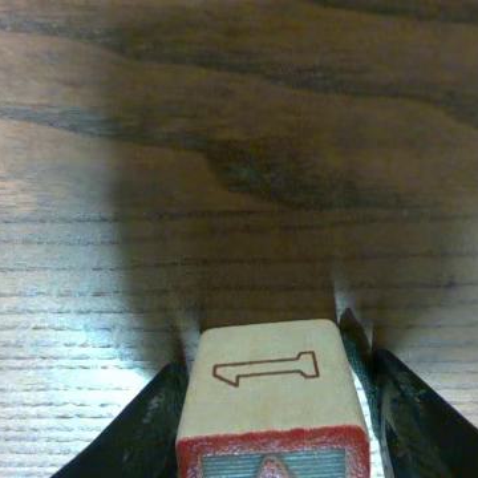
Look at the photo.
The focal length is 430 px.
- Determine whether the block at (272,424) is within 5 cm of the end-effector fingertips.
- Yes
